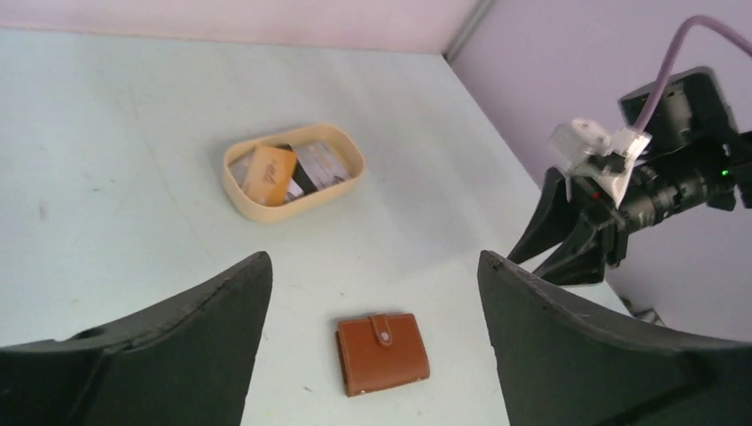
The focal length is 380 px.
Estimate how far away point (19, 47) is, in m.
0.457
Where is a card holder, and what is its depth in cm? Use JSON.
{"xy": [379, 342], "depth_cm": 43.5}
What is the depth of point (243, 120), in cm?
54.6
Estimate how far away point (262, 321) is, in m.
0.137
